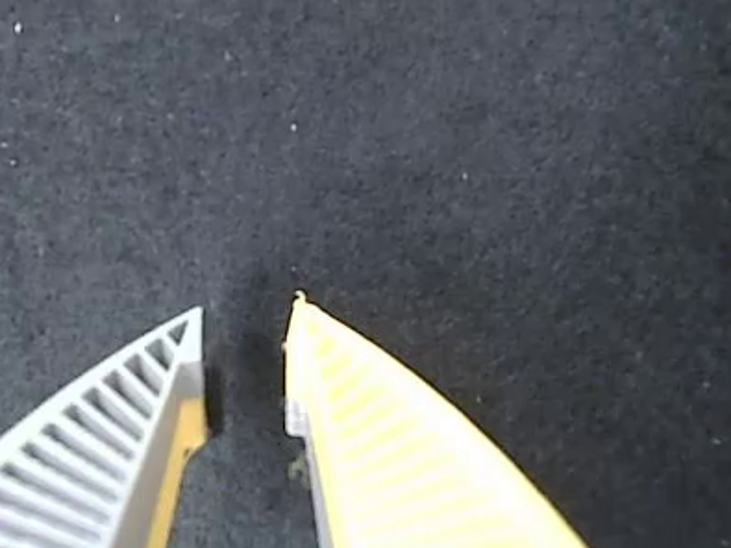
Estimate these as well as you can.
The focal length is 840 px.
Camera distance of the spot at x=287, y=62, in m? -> It's roughly 0.119 meters from the lens.
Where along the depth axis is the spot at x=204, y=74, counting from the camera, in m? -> Roughly 0.119 meters from the viewpoint.
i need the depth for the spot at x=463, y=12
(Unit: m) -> Close to 0.118 meters.
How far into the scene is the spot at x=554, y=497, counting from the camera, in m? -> The depth is 0.129 meters.
